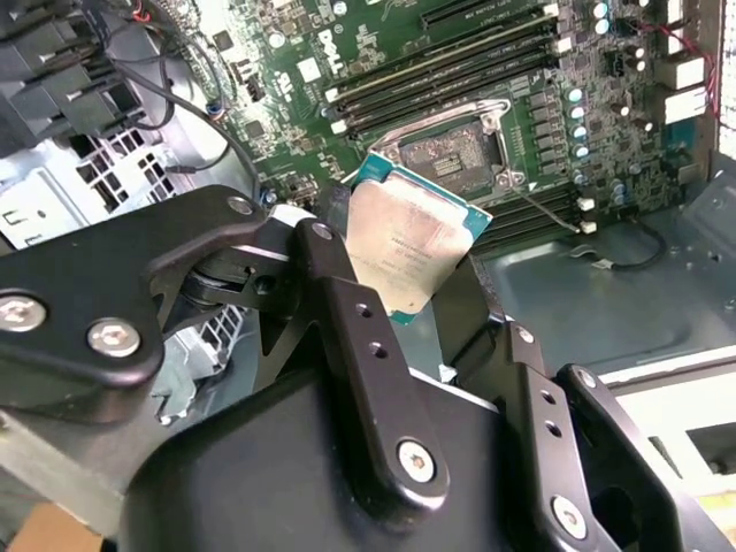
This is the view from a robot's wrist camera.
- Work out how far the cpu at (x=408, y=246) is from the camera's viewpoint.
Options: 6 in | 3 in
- 6 in
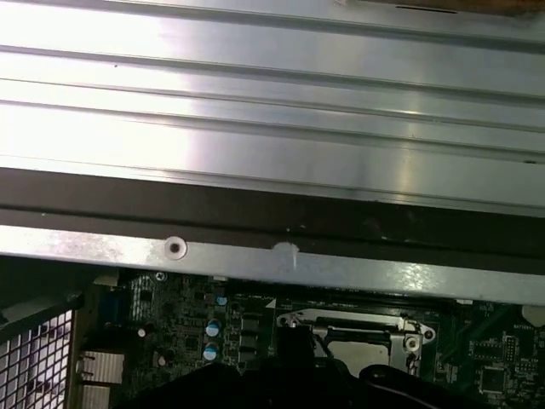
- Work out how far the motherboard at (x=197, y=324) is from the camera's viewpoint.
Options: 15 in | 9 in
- 9 in
